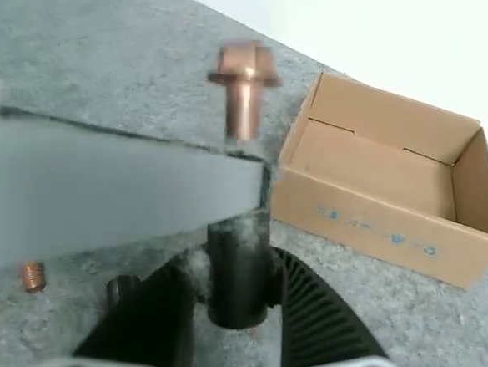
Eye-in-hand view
**Question:** For this image, determine the depth of the black sleeve at (237, 302).
A: 106 millimeters
B: 210 millimeters
**Answer:** A

**Question:** For this image, determine the depth of the copper bolt at (244, 88).
A: 11 millimeters
B: 23 millimeters
C: 48 millimeters
D: 101 millimeters
**Answer:** D

**Question:** For this image, determine the depth of the spot at (47, 20).
A: 766 millimeters
B: 272 millimeters
C: 457 millimeters
**Answer:** C

**Question:** For this image, determine the depth of the spot at (9, 70).
A: 369 millimeters
B: 642 millimeters
**Answer:** A

**Question:** For this image, determine the depth of the spot at (375, 36).
A: 1515 millimeters
B: 999 millimeters
C: 659 millimeters
D: 434 millimeters
**Answer:** D

**Question:** For this image, determine the depth of the spot at (139, 41).
A: 1056 millimeters
B: 455 millimeters
C: 693 millimeters
**Answer:** B

